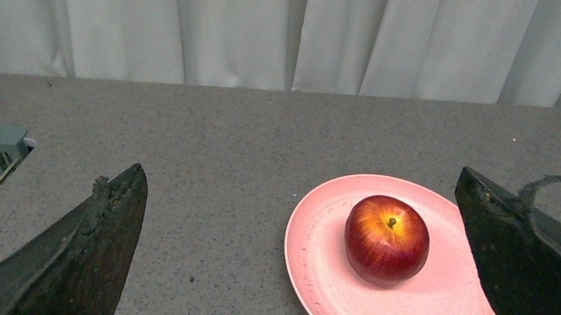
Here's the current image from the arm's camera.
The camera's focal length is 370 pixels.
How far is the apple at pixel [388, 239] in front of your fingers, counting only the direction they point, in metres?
0.154 m.
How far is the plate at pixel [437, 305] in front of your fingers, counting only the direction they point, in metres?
0.135 m.
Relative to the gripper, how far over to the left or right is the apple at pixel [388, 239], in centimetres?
10.3 cm right.
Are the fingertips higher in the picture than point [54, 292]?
Yes.
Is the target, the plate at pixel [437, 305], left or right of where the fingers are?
Right.
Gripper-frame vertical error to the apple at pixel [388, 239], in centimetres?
20.4 cm down.
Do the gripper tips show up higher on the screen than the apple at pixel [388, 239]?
Yes.
